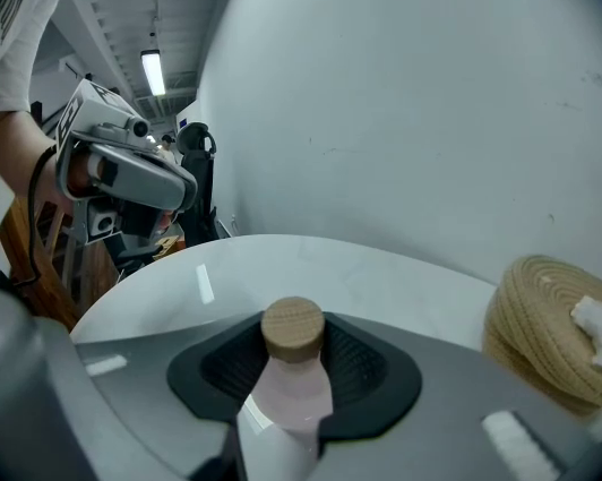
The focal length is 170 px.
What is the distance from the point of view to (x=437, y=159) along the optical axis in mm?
214

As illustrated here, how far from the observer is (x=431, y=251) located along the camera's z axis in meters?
0.271

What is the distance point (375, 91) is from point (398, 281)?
0.341 metres

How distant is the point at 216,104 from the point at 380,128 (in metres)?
1.545

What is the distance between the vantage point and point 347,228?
429 millimetres

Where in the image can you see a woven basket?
(559, 334)

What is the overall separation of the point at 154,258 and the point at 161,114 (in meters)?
4.079

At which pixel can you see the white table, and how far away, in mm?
[307,267], 288 mm

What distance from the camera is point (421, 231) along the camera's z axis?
278 millimetres

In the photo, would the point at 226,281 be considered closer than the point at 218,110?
Yes

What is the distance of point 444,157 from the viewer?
205mm

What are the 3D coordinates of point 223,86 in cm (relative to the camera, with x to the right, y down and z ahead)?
(-54.8, -109.1, 88.6)

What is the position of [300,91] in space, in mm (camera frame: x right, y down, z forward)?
(1, -421, 386)

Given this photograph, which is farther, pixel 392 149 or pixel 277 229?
pixel 277 229

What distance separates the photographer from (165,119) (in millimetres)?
2800

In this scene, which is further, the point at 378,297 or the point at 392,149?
the point at 392,149

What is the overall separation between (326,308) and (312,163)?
39.0 centimetres

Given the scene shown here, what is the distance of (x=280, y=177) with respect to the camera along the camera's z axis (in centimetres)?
62.5

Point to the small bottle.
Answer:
[295, 395]

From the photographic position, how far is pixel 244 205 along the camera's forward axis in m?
1.123
